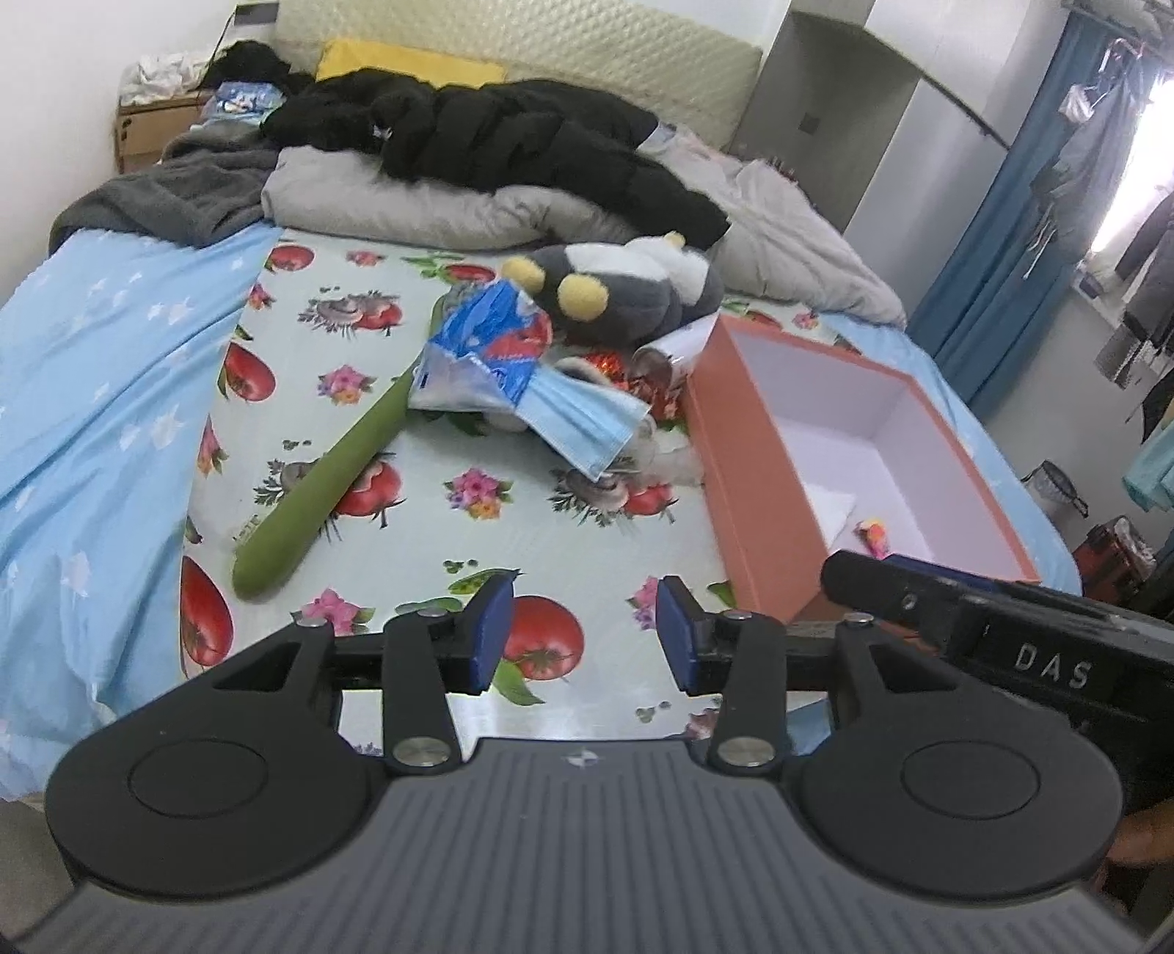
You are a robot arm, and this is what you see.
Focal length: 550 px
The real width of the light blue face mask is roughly 10.0cm.
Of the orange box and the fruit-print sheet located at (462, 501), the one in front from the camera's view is the fruit-print sheet.
